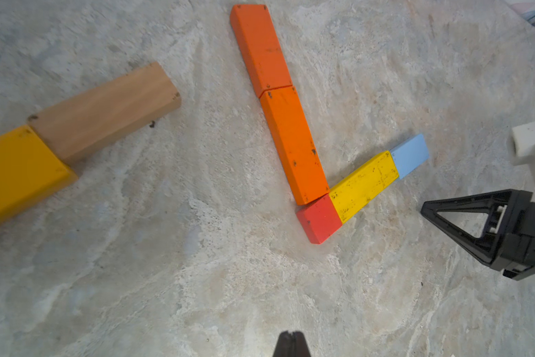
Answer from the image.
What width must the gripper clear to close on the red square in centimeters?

3.2

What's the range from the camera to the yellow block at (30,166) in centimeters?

11.7

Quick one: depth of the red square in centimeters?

19.5

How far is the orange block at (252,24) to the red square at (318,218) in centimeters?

14.9

